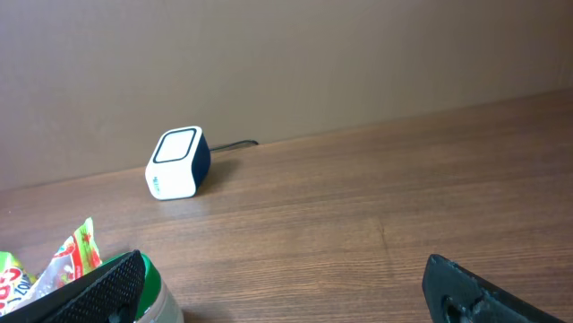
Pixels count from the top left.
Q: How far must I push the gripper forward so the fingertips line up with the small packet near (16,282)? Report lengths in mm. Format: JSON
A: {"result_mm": 166}
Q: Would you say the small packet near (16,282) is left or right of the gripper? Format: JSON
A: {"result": "left"}
